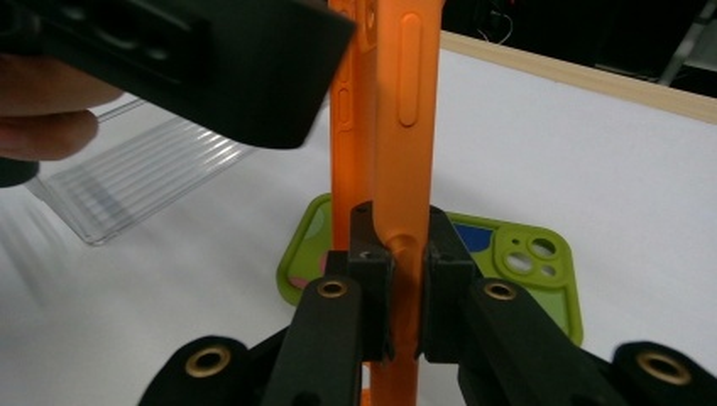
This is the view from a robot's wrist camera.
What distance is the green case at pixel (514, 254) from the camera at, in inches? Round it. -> Its depth is about 8 in.
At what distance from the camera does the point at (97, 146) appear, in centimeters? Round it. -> The camera is 30 cm from the point at (97, 146).
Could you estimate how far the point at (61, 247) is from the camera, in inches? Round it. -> Depth: 9 in.
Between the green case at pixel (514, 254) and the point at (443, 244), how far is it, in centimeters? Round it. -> Around 14 cm, point to point.
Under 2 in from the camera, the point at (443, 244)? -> nope
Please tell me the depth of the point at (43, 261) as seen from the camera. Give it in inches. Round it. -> Close to 9 in.
